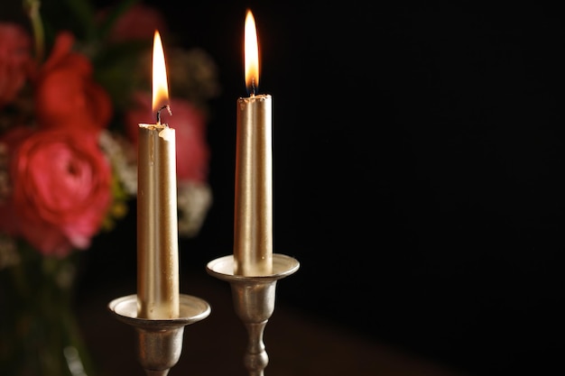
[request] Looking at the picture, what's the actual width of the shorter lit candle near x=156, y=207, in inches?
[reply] approximately 0.8 inches
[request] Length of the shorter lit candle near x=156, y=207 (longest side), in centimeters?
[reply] approximately 14.8 centimeters
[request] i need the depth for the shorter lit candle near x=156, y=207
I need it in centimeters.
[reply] approximately 62.1 centimeters
